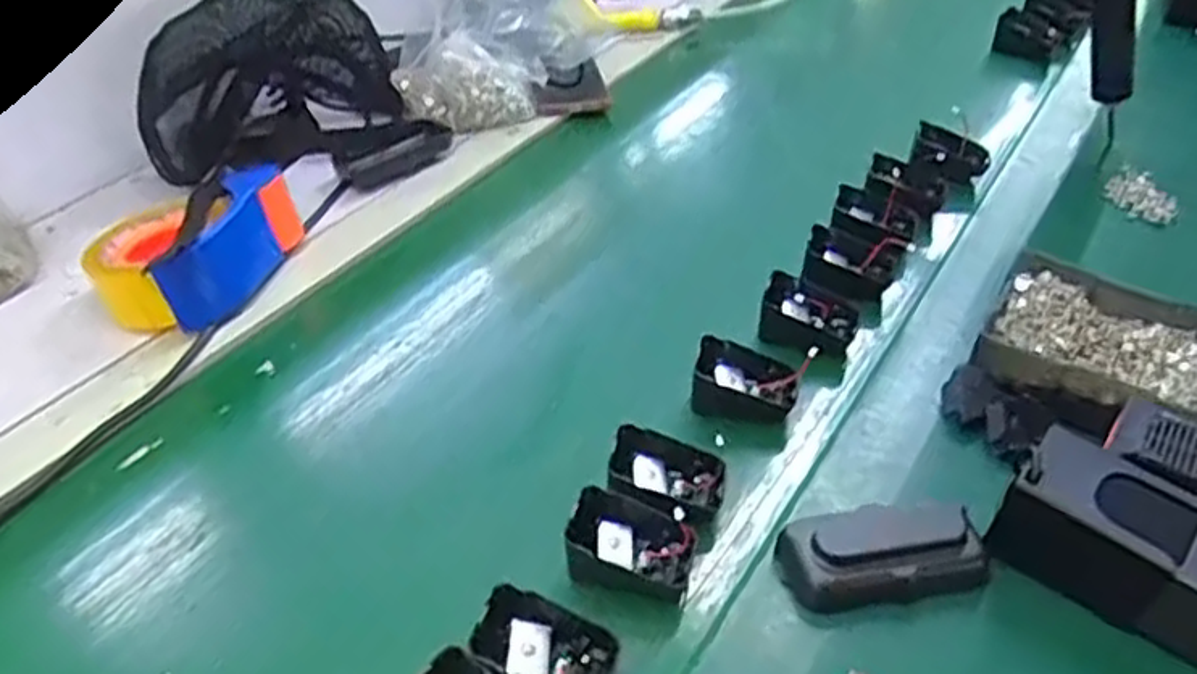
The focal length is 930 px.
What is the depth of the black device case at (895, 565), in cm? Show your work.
Edges: (776, 568), (982, 541)
Real span ≈ 11.1 cm
Span in the image = √((982 − 776)² + (568 − 541)²) = 208 px
Distance from the camera = focal length × real span / span in the image = 930 × 11.1 / 208 = 49.6 cm
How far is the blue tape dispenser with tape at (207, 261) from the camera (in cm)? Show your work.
Edges: (103, 303), (298, 210)
Real span ≈ 16.5 cm
Span in the image = √((298 − 103)² + (303 − 210)²) = 216 px
Distance from the camera = focal length × real span / span in the image = 930 × 16.5 / 216 = 71.0 cm
